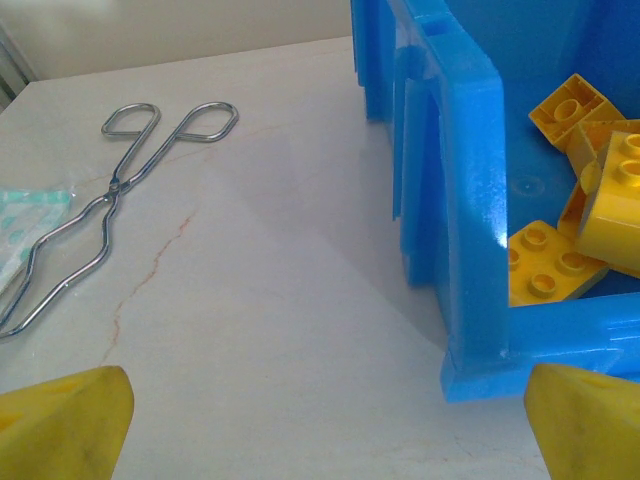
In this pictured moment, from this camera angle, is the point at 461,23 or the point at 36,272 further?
the point at 461,23

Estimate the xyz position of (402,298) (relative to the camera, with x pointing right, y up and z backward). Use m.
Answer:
(0.037, -0.027, -0.178)

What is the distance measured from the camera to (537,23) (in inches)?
9.65

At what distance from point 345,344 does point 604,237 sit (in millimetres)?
104

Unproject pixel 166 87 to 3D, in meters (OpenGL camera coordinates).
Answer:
(-0.136, 0.134, -0.344)

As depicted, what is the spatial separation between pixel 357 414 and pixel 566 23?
263 mm

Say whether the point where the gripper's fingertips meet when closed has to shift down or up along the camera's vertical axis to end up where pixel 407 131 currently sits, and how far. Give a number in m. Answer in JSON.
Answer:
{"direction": "up", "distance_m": 0.068}

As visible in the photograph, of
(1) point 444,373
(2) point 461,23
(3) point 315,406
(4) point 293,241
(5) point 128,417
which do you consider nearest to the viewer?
(5) point 128,417

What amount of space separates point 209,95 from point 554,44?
0.836 feet

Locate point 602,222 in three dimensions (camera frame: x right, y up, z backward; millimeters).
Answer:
(97, 6, -134)

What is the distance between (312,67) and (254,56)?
6.6cm

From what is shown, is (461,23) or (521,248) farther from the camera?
(461,23)

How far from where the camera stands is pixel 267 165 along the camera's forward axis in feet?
0.831

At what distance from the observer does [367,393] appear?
0.152m

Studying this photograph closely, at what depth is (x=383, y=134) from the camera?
0.261 meters

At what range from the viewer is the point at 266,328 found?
17.6 cm

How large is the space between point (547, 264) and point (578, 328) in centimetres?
5.8

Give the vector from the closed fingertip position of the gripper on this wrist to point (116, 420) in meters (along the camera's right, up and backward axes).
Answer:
(-0.048, -0.007, 0.005)

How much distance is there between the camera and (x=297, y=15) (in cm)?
38.3

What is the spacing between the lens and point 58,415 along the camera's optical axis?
7.1 centimetres

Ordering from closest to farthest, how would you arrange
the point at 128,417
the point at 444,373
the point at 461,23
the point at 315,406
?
the point at 128,417
the point at 444,373
the point at 315,406
the point at 461,23

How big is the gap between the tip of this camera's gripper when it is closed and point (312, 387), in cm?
6.7

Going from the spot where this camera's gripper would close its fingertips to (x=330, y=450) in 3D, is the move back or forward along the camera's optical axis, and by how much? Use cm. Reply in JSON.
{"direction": "forward", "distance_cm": 4.7}

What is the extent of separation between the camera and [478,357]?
3.96 inches

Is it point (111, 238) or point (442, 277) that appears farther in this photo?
point (111, 238)

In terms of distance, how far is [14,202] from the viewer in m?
0.249
